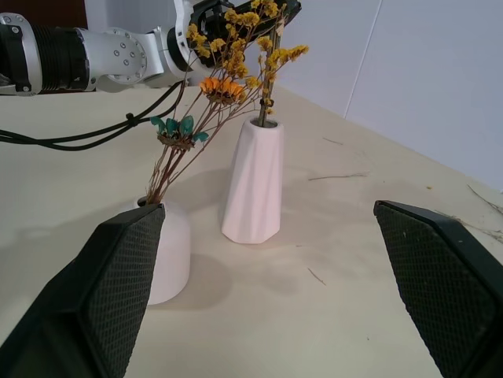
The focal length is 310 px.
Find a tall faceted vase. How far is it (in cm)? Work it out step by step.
Pixel: (252, 205)
Endpoints: (230, 178), (281, 182)
Span in the image = √((281 − 230)² + (182 − 178)²) = 51 px
Actual span ≈ 5.8 cm
Distance from the camera = focal length × actual span ÷ span in the image = 310 × 5.8 ÷ 51 = 35.3 cm
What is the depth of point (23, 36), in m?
0.251
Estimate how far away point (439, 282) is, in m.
0.070
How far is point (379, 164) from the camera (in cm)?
61.0
